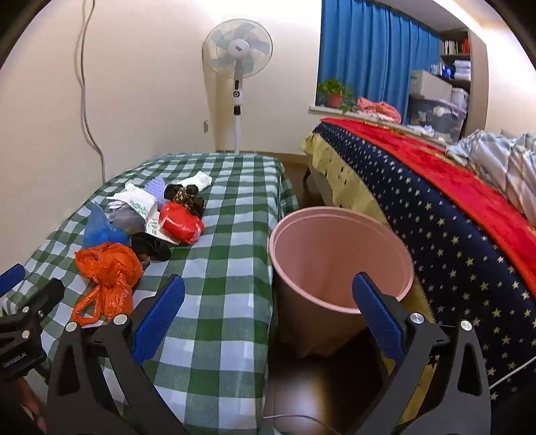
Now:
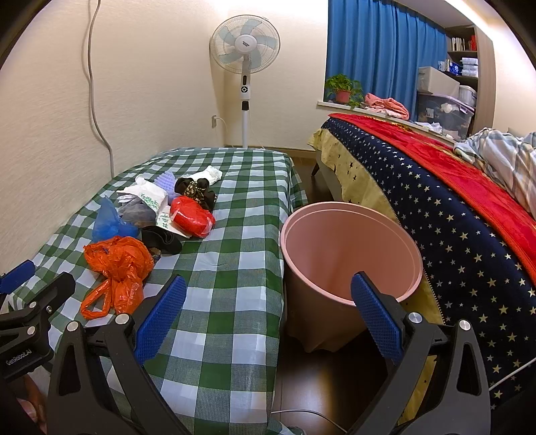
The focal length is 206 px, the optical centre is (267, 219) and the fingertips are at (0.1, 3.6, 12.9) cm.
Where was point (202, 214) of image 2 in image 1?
[191, 221]
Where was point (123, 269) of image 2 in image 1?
[112, 276]
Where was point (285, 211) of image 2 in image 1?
[275, 217]
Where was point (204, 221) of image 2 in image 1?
[193, 228]
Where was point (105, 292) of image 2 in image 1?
[96, 298]
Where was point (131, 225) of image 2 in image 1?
[121, 232]
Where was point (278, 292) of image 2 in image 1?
[266, 299]
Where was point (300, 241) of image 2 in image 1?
[289, 246]
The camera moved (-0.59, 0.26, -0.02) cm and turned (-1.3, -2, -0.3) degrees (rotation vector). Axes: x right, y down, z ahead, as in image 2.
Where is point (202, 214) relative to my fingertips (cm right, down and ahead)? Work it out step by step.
Same point in image 1: (191, 221)
Lens distortion: small
With the camera's turn undone = (191, 221) rotated by (1.3, 2, 0.3) degrees = (199, 216)
Shift in x = 199 − 202 = -3 px, too small to triangulate
Depth by eye ≈ 29.9 cm
Right of the camera ≈ -9.7 cm
Down from the camera ≈ -0.7 cm
Offset = (right, down, depth) − fingertips = (-9.7, -0.7, 29.9) − (0.1, 3.6, 12.9) = (-9.8, -4.3, 17.0) cm
Between the fingers? no
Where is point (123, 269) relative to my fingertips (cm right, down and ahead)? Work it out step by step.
Same point in image 1: (112, 276)
Lens distortion: too large to triangulate
Depth by eye ≈ 18.2 cm
Right of the camera ≈ -16.0 cm
Down from the camera ≈ 5.5 cm
Offset = (right, down, depth) − fingertips = (-16.0, 5.5, 18.2) − (0.1, 3.6, 12.9) = (-16.1, 1.9, 5.3) cm
Between the fingers? no
